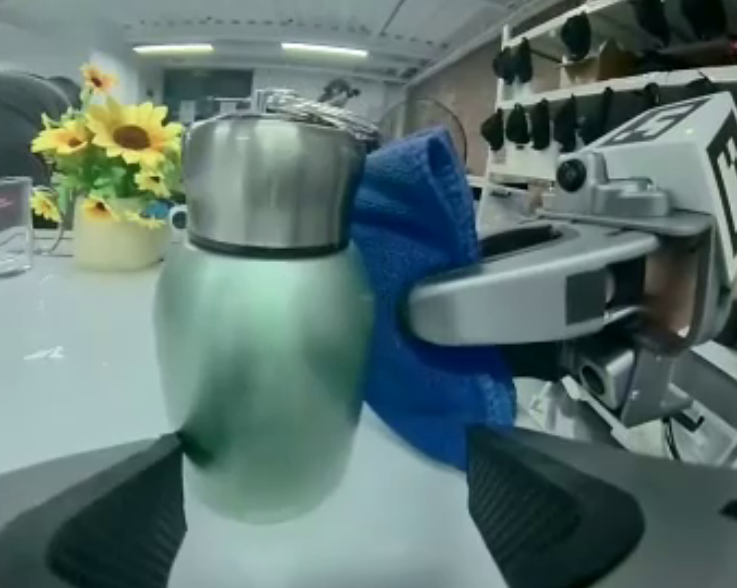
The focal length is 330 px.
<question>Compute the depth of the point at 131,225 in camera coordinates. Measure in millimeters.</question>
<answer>265mm.</answer>
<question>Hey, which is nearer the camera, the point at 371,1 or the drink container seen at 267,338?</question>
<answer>The drink container seen at 267,338.</answer>
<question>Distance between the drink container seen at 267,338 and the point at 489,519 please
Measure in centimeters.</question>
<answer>7.6cm.</answer>
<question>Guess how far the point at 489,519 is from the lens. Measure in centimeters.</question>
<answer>7.9cm.</answer>
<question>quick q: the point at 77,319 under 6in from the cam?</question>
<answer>No.</answer>
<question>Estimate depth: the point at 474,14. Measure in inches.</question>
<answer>116.1in.</answer>
